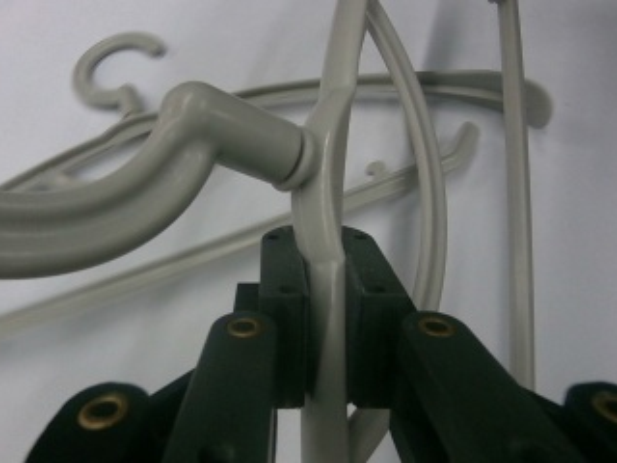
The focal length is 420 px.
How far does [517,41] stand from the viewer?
0.261 m

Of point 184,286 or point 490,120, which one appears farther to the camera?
point 490,120

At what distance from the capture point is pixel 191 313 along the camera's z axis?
0.670 ft

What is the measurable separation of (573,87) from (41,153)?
0.318 meters

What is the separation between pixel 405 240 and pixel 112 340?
0.509ft

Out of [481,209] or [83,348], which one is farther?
[481,209]

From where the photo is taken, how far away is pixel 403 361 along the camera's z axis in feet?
0.226

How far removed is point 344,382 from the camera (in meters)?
0.083

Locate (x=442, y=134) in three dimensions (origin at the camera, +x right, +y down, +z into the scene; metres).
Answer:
(0.075, -0.055, 0.243)

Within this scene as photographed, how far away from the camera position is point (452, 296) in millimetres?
206

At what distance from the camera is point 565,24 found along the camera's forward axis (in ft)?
0.887

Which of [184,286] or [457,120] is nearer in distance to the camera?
[184,286]

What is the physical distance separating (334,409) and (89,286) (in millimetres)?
175

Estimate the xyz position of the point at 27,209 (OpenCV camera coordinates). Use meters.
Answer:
(-0.043, -0.003, 0.061)

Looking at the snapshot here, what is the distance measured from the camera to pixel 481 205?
0.225 meters

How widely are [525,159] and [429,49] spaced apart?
92 millimetres

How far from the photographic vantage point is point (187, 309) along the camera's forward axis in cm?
20.5

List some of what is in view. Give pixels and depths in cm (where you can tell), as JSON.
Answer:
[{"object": "hook", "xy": [62, 207], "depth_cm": 6.3}, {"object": "grey hanger", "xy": [324, 193]}]
